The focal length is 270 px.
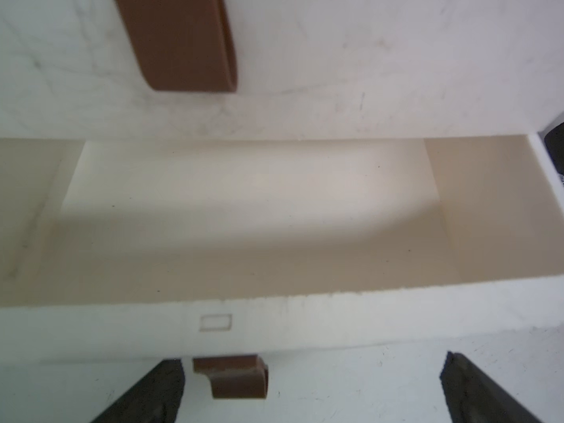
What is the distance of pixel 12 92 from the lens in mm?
97

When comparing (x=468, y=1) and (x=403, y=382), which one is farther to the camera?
(x=403, y=382)

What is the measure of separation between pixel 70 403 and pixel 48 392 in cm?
1.9

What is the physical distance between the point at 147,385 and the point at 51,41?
3.70 inches

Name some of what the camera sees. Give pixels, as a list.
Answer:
- brown handle (233, 377)

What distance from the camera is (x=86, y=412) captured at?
0.664ft

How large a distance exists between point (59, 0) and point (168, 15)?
0.027m

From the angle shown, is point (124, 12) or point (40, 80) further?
point (40, 80)

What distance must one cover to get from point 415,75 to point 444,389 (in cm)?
10.3

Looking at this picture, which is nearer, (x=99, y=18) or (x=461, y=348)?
(x=99, y=18)

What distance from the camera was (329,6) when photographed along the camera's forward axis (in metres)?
0.070

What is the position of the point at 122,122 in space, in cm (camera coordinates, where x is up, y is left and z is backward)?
(2.9, 5.6, -10.4)

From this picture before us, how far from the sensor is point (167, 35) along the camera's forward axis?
7.3 centimetres

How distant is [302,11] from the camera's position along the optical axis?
7.2cm

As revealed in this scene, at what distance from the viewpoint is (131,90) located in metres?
0.093

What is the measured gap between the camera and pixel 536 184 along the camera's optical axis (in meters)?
0.103

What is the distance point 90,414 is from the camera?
20.2cm

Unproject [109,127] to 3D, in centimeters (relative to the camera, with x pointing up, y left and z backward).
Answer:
(2.8, 6.1, -10.6)
